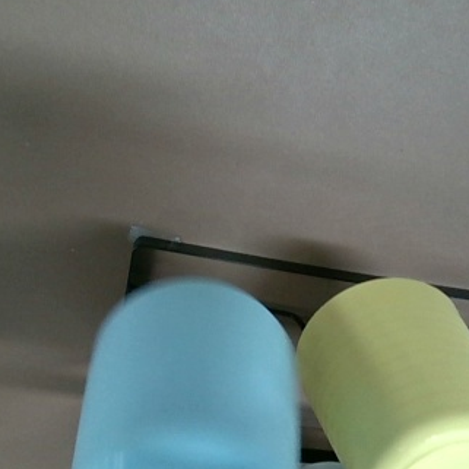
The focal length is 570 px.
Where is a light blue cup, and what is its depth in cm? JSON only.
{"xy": [186, 446], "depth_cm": 13.3}
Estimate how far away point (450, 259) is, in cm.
33.3
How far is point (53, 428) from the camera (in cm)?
35.5
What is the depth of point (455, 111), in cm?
29.6
